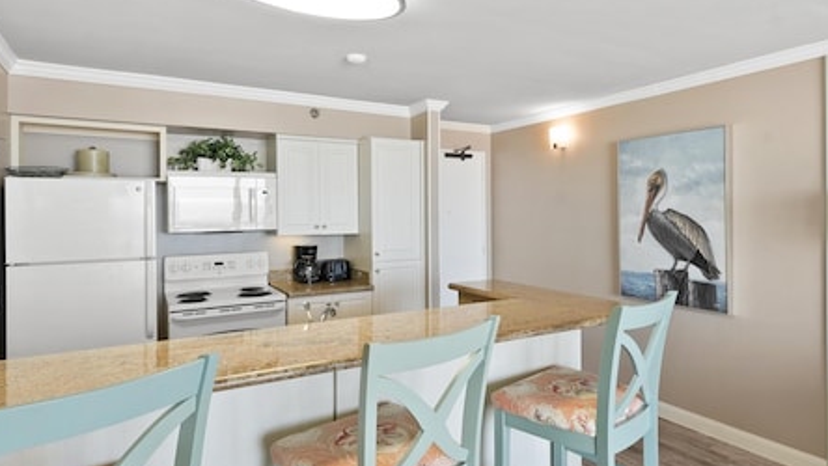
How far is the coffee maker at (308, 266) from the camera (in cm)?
418.4
